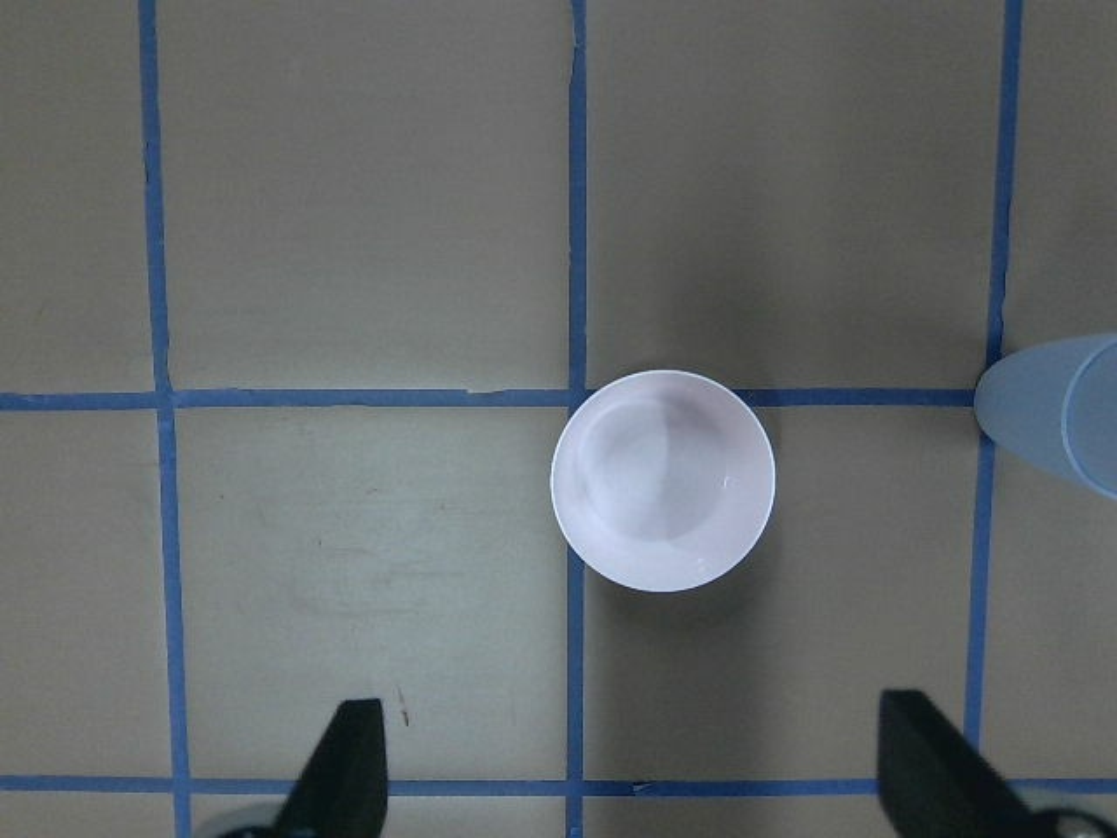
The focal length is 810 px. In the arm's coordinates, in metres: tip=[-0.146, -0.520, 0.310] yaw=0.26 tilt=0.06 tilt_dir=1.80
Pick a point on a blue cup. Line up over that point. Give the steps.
Blue cup: at (1044, 402)
Going straight down, the gripper lands at: (588, 493)
Offset right in the image ≈ 0.212 m
Offset up in the image ≈ 0.051 m
Image right, in the arm's axes = (cos(yaw), sin(yaw)) = (cos(0.26), sin(0.26)) = (0.966, 0.257)
Image up, in the arm's axes = (-sin(yaw), cos(yaw)) = (-0.257, 0.966)
Move = offset right · image right + offset up · image up = 0.212 · (0.966, 0.257) + 0.051 · (-0.257, 0.966) = (0.192, 0.104) m
New position = tip + move = (-0.146, -0.520) + (0.192, 0.104) = (0.046, -0.416) m
Length of the move = √(0.192² + 0.104²) = 0.218 m
Lined up before moving (within 0.02 m)? 0.218 ≥ 0.02, so no
